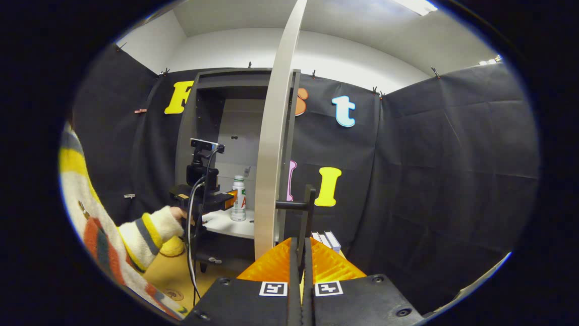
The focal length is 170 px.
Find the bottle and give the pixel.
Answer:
[238,198]

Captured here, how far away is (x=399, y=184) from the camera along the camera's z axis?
0.819m

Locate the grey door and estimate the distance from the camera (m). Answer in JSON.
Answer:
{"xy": [273, 146], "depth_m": 0.110}

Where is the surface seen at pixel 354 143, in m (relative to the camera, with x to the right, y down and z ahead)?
(0.429, -0.151, 0.999)

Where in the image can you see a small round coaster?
(174, 295)

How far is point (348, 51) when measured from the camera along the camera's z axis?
107.7 centimetres

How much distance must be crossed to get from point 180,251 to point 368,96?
1607mm

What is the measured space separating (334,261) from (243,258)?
62.3 centimetres

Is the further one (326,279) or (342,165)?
(342,165)

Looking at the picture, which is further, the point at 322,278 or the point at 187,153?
the point at 187,153

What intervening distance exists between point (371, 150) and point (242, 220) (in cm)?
93.3

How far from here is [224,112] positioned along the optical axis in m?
0.722

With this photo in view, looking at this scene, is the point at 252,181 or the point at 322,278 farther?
the point at 252,181

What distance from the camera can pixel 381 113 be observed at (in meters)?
1.022

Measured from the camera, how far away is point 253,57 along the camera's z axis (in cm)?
97.1

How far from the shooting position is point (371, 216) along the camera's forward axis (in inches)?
37.48

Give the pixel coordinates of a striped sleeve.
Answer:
[145,229]

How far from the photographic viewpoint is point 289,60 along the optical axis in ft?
0.353

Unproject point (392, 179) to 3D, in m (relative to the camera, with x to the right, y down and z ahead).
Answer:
(0.652, 0.121, 0.873)

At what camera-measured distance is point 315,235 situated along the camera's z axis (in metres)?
0.637

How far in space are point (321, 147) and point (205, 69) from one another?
1.047m
